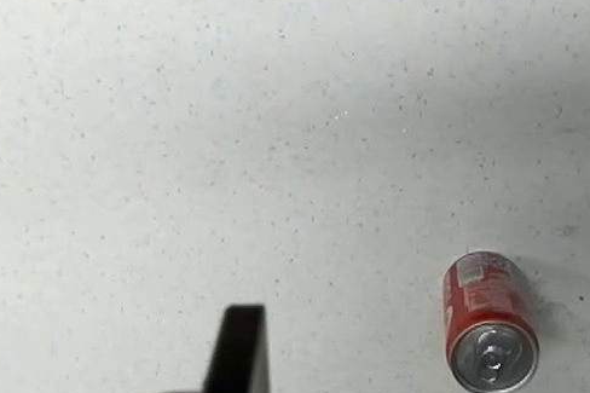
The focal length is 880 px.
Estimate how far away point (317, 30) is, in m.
0.574
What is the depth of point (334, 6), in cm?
56.7
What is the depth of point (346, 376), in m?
0.673
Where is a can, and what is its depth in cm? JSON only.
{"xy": [493, 342], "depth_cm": 53.9}
